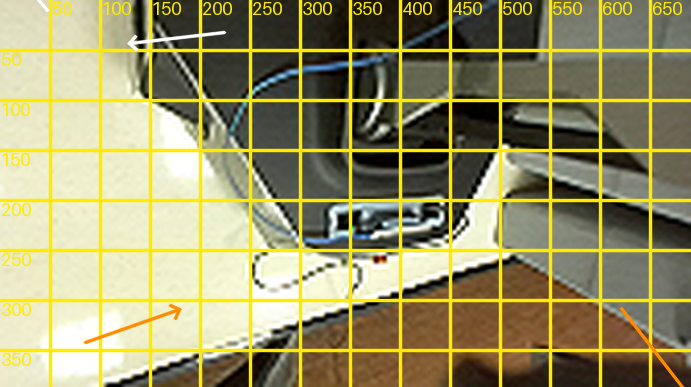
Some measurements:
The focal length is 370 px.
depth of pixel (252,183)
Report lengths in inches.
approx. 19.5 in
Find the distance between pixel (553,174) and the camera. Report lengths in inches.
approx. 42.6 in
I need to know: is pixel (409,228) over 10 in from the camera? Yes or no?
yes
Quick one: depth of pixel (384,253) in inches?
approx. 23.5 in
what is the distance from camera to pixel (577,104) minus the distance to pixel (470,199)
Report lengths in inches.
approx. -16.9 in
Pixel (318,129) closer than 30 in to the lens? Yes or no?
yes
